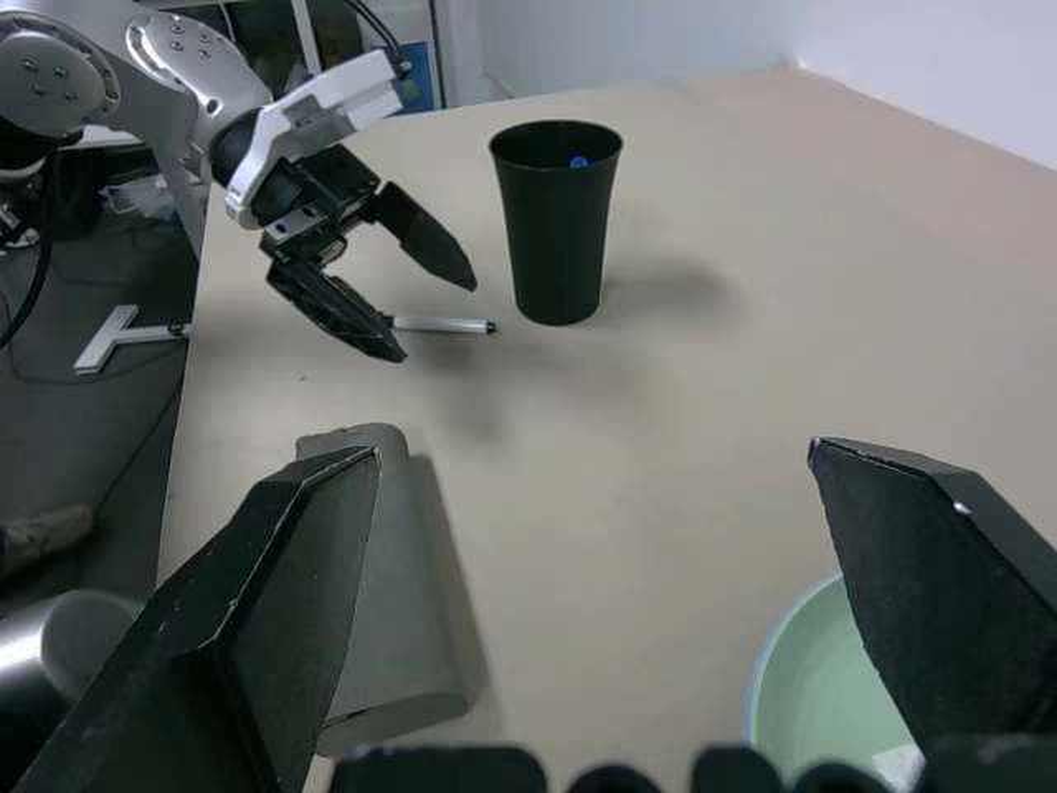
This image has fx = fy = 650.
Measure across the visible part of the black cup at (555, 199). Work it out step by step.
Actual span ≈ 13.0 cm
Endpoints: (555, 121), (555, 324)
Span in pixels = 324 - 121 = 203 px
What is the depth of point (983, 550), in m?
0.066
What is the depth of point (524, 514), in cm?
31.0
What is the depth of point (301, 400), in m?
0.380
